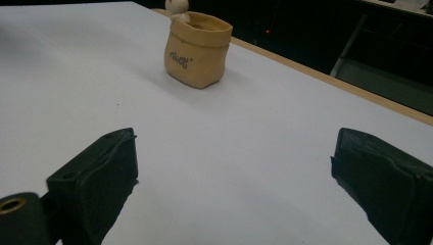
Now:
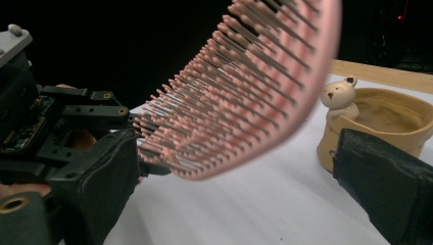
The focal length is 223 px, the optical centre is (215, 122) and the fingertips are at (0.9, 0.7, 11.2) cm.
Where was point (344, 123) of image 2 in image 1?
[179, 25]
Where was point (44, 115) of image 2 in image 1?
out of view
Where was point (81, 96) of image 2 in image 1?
out of view
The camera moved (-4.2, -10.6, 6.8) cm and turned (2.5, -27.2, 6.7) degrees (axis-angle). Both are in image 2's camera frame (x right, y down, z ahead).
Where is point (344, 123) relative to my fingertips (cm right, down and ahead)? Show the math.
Same point in image 1: (179, 25)
Lens distortion: small
Without the rotation = (179, 25) rotated by (-2.5, 27.2, -6.7) degrees = (276, 33)
Disparity in y = 33 - 123 = -90 px
Pixels from centre = 33 - 122 = -89 px
Depth = (focal length * move down - pixels from centre * move ahead) / disparity = (223 * (-10.6) - (-89) * 6.8) / (-90) = (-2363.8 - (-605.2)) / (-90) = -1758.6 / (-90) = 19.5 cm
Right of the camera = (x - centre x) * depth / focal length = (344 - 215) * 19.5 / 223 = 11.3 cm
Down from the camera = (y - centre y) * depth / focal length = (123 - 122) * 19.5 / 223 = 0.1 cm
Offset = (right, down, depth) - fingertips = (11.3, 0.1, 19.5) - (0.9, 0.7, 11.2) = (10.4, -0.6, 8.3) cm
Between the fingers? no
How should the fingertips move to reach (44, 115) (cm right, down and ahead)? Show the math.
Same point in image 1: out of view, so can't triangulate
Depth ≈ 15.9 cm
Right of the camera ≈ -12.4 cm
Down from the camera ≈ -0.5 cm
Offset = (right, down, depth) - fingertips = (-12.4, -0.5, 15.9) - (0.9, 0.7, 11.2) = (-13.3, -1.2, 4.7) cm
Between the fingers? no
